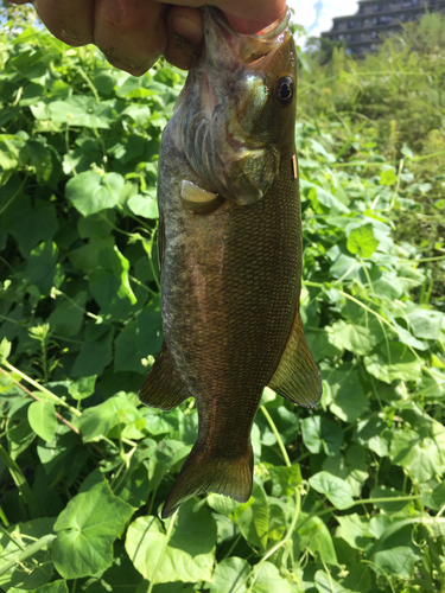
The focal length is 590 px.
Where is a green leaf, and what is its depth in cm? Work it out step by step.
Location: (89, 531)
Opposite edges: (64, 578), (110, 490)
Size in pixels = sqrt((110 - 64)**2 + (578 - 490)**2) = 99 px
Actual size ~ 8.0 cm
Depth = focal length * actual size / size in pixels = 590 * 8.0 / 99 = 47.7 cm
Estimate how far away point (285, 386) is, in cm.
39.0
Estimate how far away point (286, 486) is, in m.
0.557
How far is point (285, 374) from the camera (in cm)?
39.0
